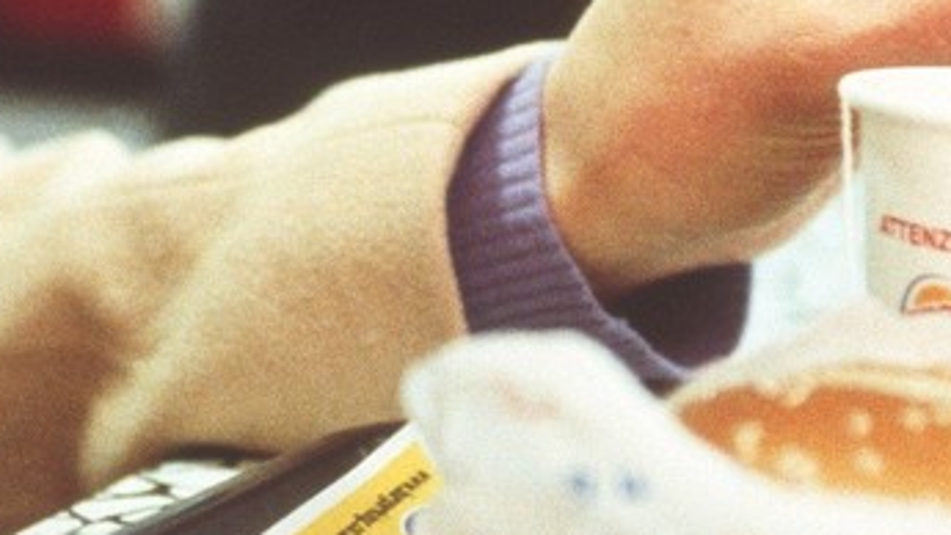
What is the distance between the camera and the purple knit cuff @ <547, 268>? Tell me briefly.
I'd estimate 68.4 centimeters.
